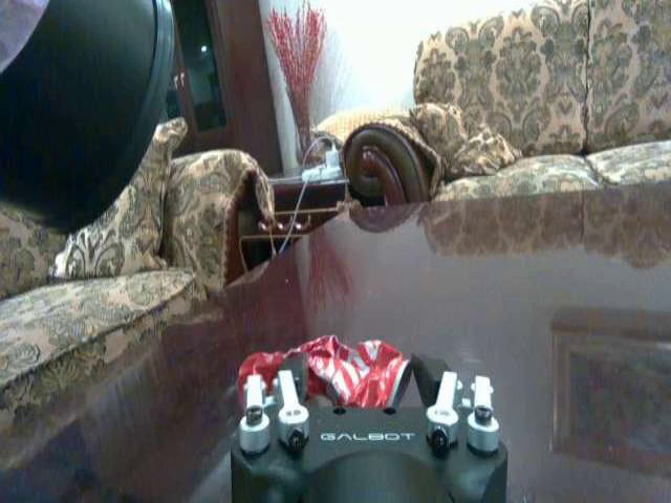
(1) How far does the point at (17, 285) lie from the point of view of this shot, in metres? Number only.
Solution: 1.053
(2) The point at (473, 325) or the point at (41, 340), farther from camera?
Solution: point at (41, 340)
(3) Please give distance of the point at (458, 57) from the point at (246, 180). [metres] Number only.
Solution: 1.178
(4) am i right that the point at (458, 57) is further from camera than the point at (375, 140)
True or false?
Solution: True
(5) Estimate depth: the point at (323, 118). [metres] Number only.
Solution: 2.424
(6) What's the distance from my viewpoint to the point at (246, 180), in metres? Number only.
Solution: 1.072
